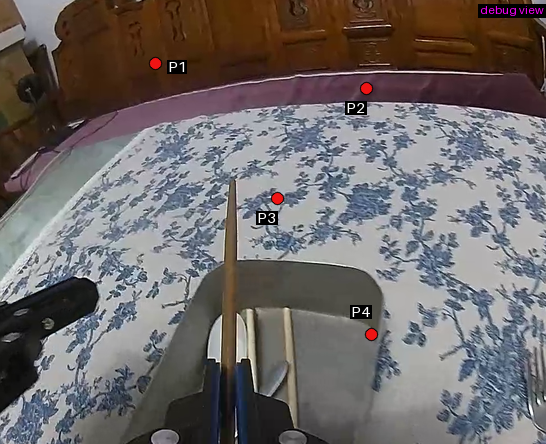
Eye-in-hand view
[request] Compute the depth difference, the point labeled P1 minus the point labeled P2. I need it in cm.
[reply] 41.5 centimetres
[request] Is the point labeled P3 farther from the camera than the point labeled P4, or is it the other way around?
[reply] The point labeled P3
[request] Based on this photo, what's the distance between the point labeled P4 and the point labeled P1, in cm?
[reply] 144.3 centimetres
